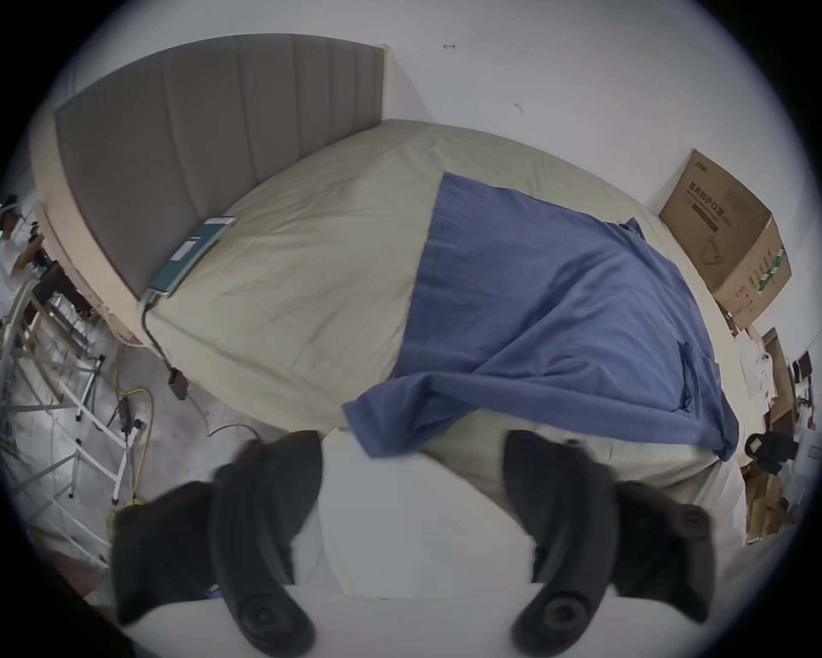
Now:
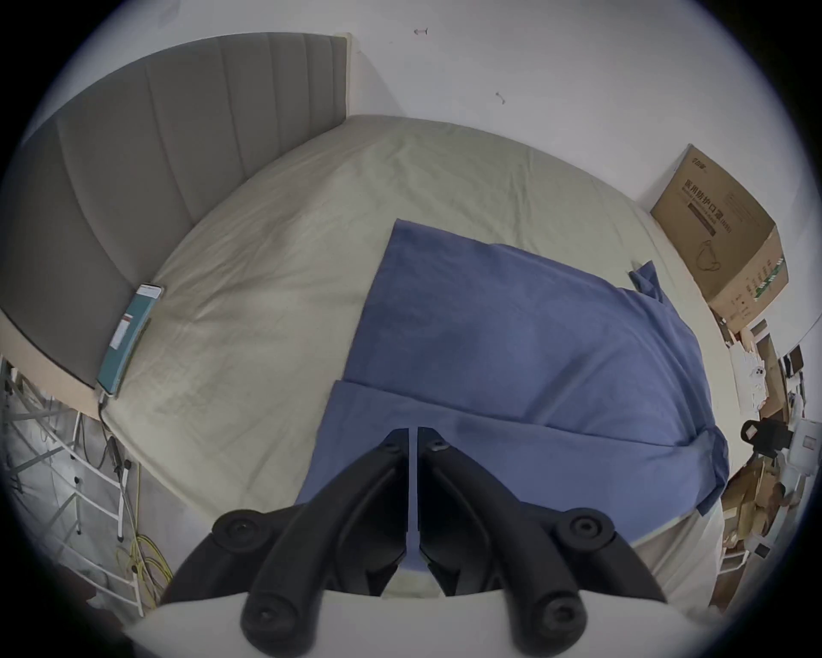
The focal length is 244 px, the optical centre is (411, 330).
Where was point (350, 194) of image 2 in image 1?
[398, 170]
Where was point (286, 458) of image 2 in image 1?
[354, 314]
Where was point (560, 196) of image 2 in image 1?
[570, 188]
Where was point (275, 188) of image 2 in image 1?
[332, 163]
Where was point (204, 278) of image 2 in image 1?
[277, 212]
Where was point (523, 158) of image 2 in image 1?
[539, 159]
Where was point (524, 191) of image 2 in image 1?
[538, 181]
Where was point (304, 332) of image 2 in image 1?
[372, 240]
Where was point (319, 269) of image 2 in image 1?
[381, 208]
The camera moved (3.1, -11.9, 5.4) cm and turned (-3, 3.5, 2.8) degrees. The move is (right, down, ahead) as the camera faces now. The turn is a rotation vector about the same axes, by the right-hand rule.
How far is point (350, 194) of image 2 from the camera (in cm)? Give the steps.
Same point in image 1: (398, 170)
Lens distortion: too large to triangulate
Estimated depth ~ 33.9 cm
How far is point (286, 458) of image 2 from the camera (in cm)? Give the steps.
Same point in image 1: (354, 314)
Lens distortion: too large to triangulate
Estimated depth ~ 15.3 cm
